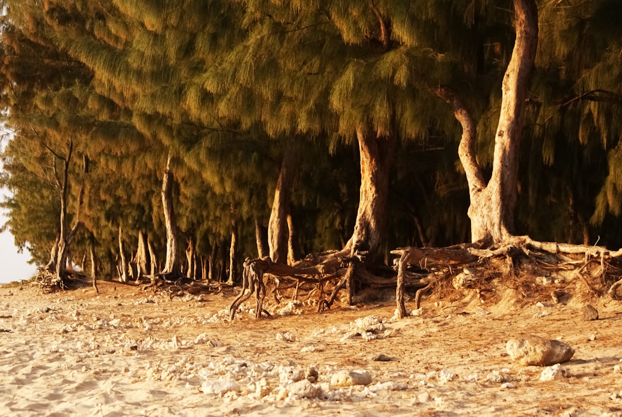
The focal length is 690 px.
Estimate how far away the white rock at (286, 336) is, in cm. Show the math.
Endpoints: (275, 336), (295, 337)
Physical span ≈ 23.9 cm
Apparent span = √((295 - 275)² + (337 - 336)²) = 20 px
Depth = focal length · physical span / apparent span = 690 · 23.9 / 20 = 824.5 cm
